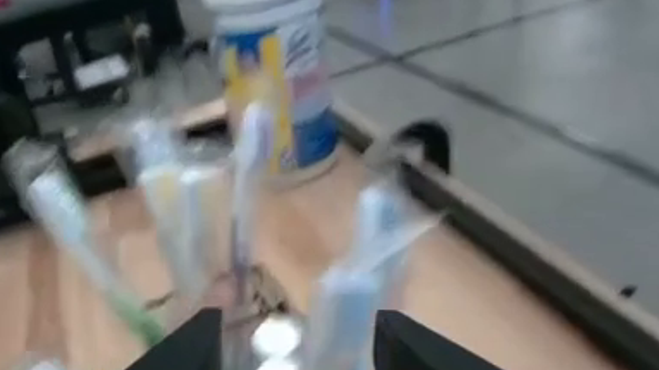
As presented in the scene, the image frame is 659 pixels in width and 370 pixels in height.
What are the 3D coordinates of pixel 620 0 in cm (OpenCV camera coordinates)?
(173.2, -110.0, 377.8)

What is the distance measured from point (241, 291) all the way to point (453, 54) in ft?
10.897

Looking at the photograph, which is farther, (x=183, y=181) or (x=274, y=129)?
(x=274, y=129)

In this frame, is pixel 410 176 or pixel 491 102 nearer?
pixel 410 176

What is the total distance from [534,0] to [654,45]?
1059 millimetres

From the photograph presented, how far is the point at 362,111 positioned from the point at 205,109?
85.66 inches

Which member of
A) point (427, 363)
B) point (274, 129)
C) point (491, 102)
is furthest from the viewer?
point (491, 102)

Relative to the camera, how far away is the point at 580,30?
3.445 m

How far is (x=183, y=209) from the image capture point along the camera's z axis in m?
0.213

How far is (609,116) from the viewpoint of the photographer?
254.6cm

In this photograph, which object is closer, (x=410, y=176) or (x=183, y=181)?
(x=183, y=181)

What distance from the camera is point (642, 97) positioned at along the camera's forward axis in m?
2.649

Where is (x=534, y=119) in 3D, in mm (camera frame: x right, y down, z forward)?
(868, -274, 2598)

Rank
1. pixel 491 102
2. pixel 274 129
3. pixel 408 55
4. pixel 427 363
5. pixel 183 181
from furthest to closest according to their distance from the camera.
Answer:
pixel 408 55, pixel 491 102, pixel 274 129, pixel 183 181, pixel 427 363

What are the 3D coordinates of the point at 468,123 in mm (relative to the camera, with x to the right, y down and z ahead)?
(606, -269, 2644)

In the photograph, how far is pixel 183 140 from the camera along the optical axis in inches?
26.53

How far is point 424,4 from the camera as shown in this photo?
431.9cm

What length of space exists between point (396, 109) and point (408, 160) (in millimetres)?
2336

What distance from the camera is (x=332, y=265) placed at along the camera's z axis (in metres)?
0.459

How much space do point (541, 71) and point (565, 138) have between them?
719mm

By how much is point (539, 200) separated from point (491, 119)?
0.673m

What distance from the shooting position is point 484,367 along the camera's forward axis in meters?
0.081

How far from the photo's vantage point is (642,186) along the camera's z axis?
2079 mm
